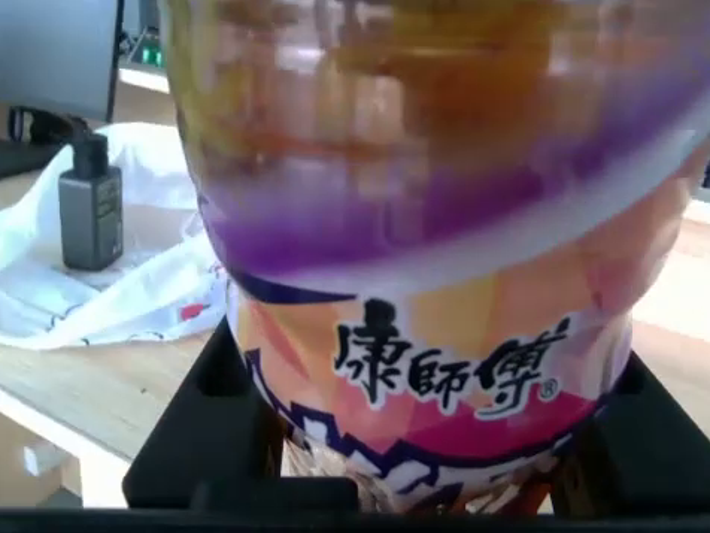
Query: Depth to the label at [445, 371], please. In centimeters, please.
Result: Approximately 6.3 cm.
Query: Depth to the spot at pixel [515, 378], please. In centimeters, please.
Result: Approximately 6.5 cm.
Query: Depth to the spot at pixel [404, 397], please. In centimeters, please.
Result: Approximately 6.5 cm.
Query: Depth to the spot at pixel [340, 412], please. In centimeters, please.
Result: Approximately 7.0 cm.
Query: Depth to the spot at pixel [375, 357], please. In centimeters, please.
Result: Approximately 6.3 cm.
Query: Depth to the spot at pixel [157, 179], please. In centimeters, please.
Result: Approximately 63.4 cm.
